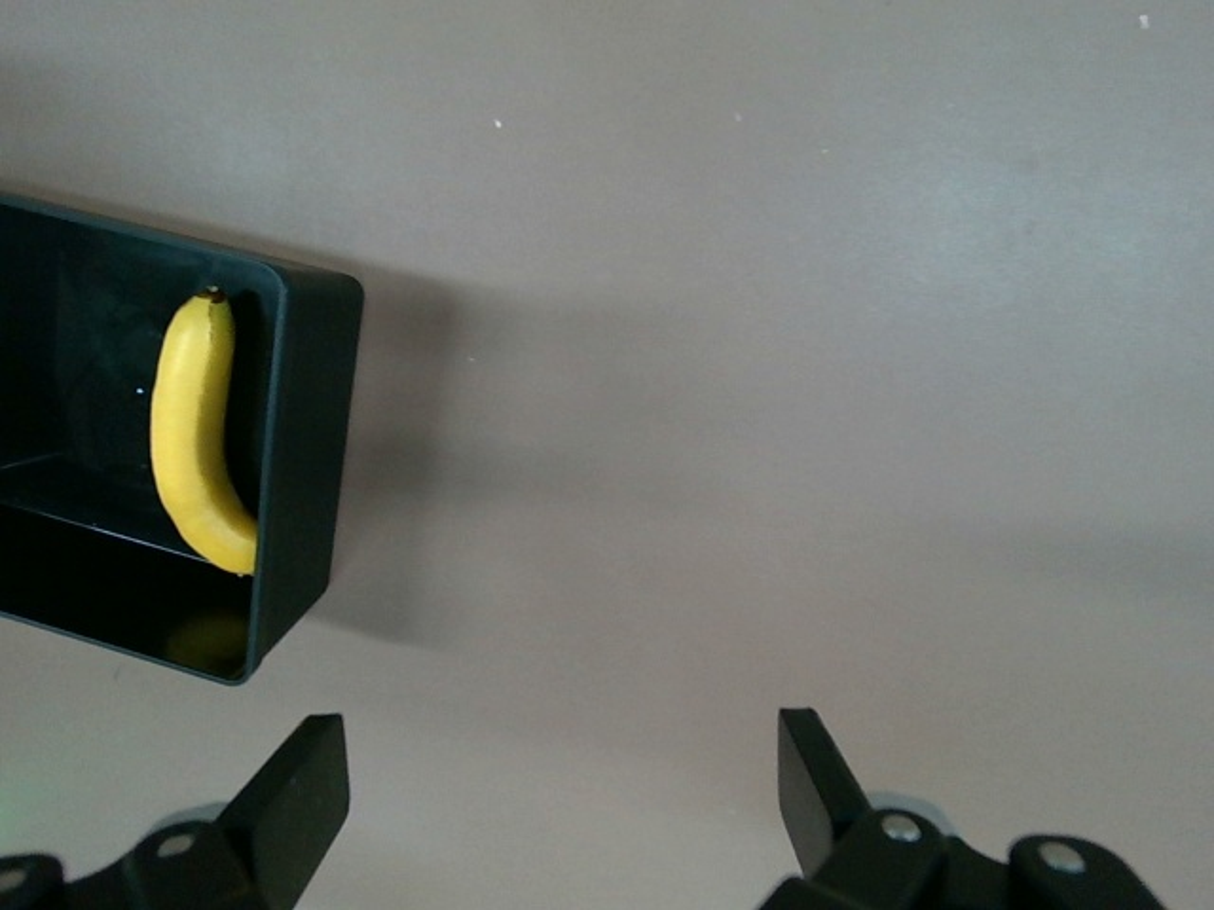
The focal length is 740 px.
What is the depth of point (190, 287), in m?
0.463
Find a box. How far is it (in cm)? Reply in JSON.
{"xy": [99, 567], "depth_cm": 48.3}
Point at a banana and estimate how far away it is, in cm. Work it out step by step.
Location: (196, 491)
Edges: (182, 303), (211, 561)
Size in pixels = √((211 − 182)² + (561 − 303)²) = 260 px
Real size ≈ 16.3 cm
Distance from the camera = focal length × real size ÷ size in pixels = 740 × 16.3 ÷ 260 = 46.4 cm
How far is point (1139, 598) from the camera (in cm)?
42.4
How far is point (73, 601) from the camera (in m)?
0.443
